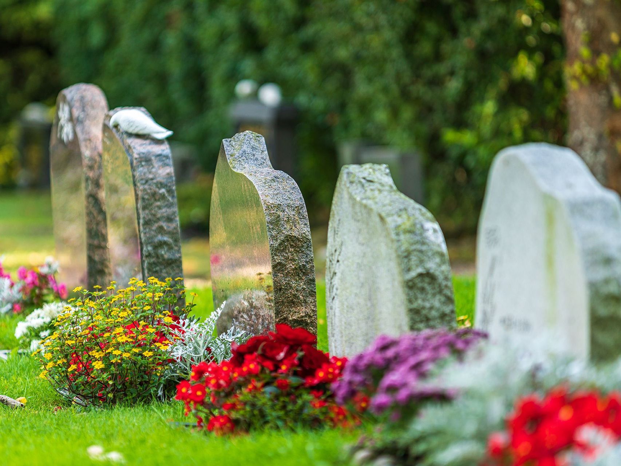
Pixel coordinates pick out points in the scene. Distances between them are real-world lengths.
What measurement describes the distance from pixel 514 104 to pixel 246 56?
10.6 meters

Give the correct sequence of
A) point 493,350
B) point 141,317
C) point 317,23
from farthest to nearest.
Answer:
point 317,23 → point 141,317 → point 493,350

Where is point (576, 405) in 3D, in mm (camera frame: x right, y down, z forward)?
(782, 507, 4574)

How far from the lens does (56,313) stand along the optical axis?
11.0m

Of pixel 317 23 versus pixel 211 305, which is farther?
pixel 317 23

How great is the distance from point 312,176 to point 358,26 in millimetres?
6271

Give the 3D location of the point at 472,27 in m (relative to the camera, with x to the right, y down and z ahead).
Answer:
(1.92, -2.44, 18.47)

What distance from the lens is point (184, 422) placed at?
23.8ft

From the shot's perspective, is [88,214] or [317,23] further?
[317,23]

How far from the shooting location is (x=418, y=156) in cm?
1897

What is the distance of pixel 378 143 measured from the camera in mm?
23516

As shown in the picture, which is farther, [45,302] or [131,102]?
[131,102]

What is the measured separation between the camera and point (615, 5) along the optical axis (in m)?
14.4

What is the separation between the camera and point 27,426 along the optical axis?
7.70 m

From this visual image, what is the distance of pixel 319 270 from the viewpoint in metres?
20.3

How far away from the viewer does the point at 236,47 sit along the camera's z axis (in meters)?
28.5

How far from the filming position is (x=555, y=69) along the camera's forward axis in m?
17.8

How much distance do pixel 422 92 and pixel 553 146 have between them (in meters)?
15.0

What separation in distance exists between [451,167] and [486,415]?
17.2m

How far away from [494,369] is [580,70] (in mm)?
9889

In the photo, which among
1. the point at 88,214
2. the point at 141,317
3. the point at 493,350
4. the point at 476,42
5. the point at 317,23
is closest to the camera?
the point at 493,350

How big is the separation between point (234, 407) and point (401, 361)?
121cm

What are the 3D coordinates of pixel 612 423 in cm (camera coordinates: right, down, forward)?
(87, 55, 447)
